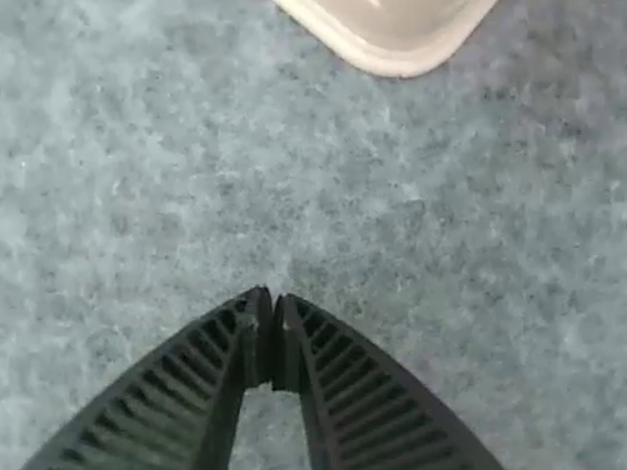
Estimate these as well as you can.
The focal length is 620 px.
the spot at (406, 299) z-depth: 160 mm
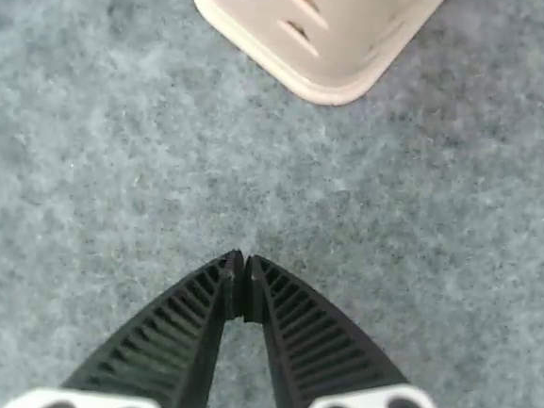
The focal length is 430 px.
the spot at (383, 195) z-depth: 165 mm
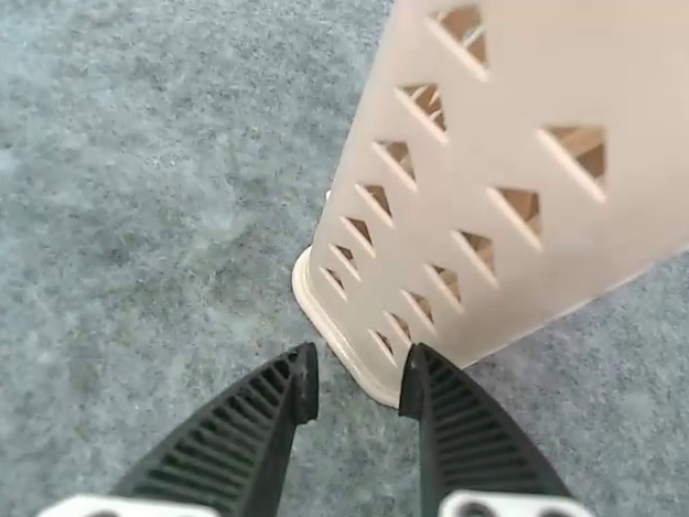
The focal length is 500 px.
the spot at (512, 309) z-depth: 105 mm
